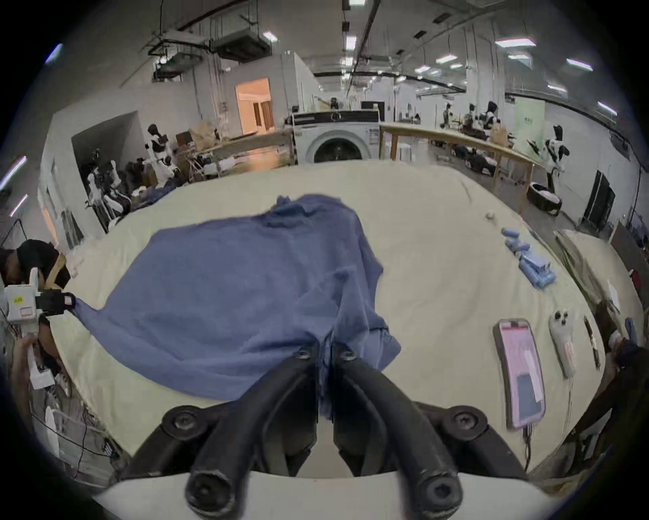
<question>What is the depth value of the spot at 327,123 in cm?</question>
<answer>about 106.6 cm</answer>
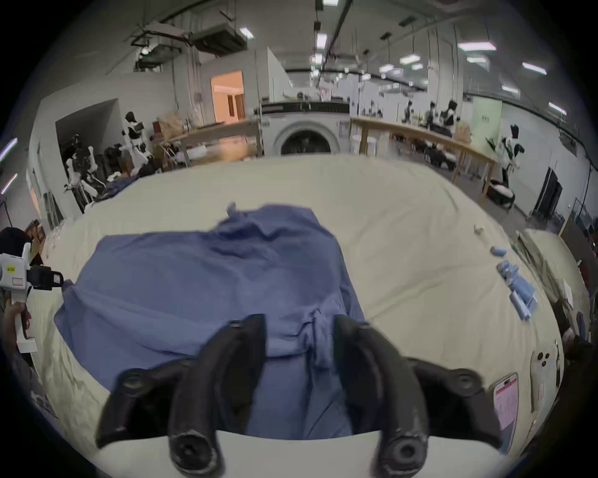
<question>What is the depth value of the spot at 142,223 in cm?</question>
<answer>about 36.7 cm</answer>
